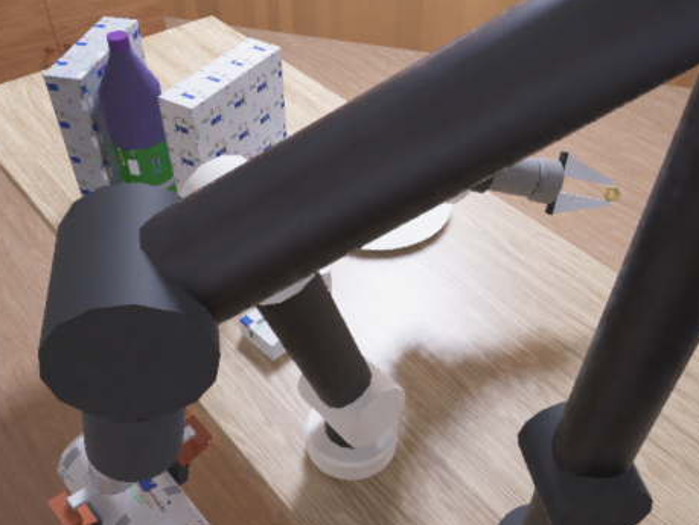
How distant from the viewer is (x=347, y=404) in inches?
30.89

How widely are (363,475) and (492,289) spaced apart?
0.379 m

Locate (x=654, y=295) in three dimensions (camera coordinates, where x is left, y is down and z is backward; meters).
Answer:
(-0.196, 0.022, -0.476)

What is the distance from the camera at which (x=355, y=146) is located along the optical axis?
346mm

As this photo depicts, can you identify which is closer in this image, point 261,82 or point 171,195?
point 171,195

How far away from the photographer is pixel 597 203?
1.035 metres

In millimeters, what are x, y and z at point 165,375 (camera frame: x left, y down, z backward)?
(94, 57, -373)

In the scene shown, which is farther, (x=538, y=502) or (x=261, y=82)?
(x=261, y=82)

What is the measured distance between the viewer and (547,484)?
24.88 inches

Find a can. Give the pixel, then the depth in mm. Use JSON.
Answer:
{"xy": [143, 522], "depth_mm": 527}

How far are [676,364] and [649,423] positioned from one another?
0.075 meters

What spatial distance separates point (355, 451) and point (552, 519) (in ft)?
0.932

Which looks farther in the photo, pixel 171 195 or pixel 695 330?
pixel 695 330

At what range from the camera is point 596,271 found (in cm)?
113.1

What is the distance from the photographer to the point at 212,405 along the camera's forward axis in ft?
3.096

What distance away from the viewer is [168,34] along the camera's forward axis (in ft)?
5.666

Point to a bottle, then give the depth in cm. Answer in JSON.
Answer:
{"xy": [134, 116], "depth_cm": 106.4}

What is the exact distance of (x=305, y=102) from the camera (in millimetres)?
1501

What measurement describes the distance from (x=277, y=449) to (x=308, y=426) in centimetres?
5.3
